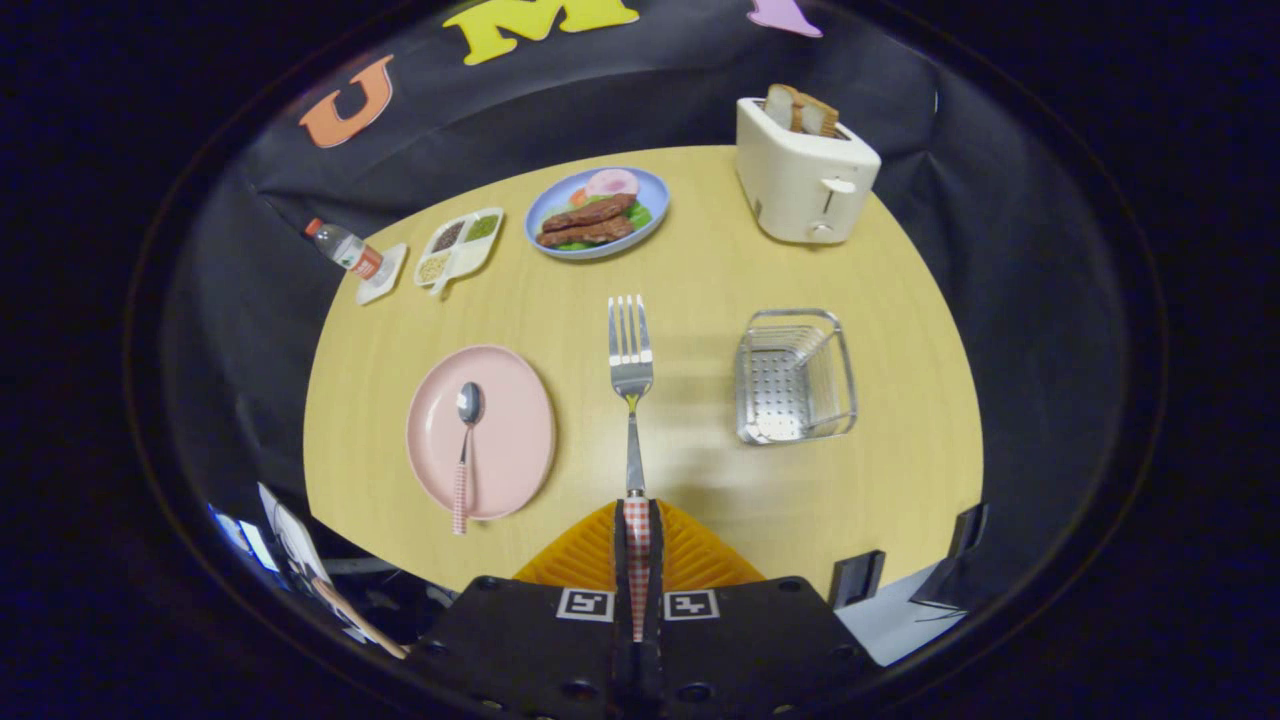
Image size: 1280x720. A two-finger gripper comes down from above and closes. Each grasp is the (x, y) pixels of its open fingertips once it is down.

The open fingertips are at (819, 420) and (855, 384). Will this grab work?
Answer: No

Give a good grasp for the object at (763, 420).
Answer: [[732, 417], [820, 403]]

